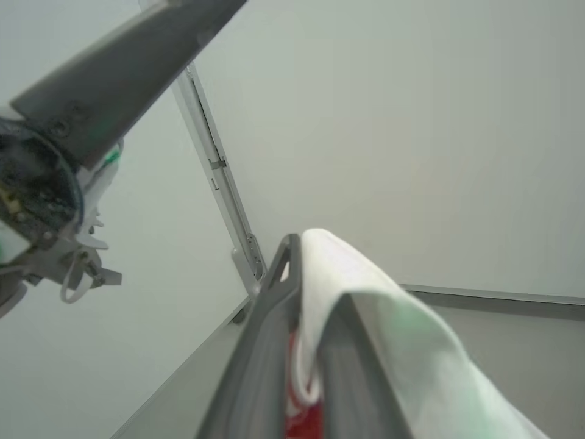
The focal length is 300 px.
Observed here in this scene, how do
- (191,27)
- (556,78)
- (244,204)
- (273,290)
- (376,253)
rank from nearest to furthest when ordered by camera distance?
(273,290), (191,27), (556,78), (376,253), (244,204)

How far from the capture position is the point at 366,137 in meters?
0.689

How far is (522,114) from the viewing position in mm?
531

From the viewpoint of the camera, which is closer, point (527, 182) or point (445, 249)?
point (527, 182)

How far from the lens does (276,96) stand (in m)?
0.753

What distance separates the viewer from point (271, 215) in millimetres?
940

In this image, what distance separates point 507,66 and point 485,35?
0.068 m

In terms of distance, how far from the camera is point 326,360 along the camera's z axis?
64 mm

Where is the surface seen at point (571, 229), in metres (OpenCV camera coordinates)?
(0.547, 0.020, 0.567)

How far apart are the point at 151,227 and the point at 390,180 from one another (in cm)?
57.1

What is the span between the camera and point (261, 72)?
74.3 centimetres

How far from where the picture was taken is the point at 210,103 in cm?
86.2

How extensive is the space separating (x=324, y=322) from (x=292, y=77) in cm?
73.7

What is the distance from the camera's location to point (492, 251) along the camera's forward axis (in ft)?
2.164

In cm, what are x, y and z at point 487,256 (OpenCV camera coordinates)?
(44.2, 8.4, 66.8)

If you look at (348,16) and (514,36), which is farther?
(348,16)

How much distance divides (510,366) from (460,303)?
20.3cm

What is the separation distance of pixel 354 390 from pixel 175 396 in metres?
0.906

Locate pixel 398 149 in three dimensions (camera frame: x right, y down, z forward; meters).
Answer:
(0.238, -0.157, 0.665)

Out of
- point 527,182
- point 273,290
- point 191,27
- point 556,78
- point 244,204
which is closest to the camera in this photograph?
point 273,290

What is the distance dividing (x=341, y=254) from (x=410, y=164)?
25.28 inches

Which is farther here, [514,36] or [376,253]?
[376,253]

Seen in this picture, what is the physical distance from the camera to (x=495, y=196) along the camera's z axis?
2.000ft
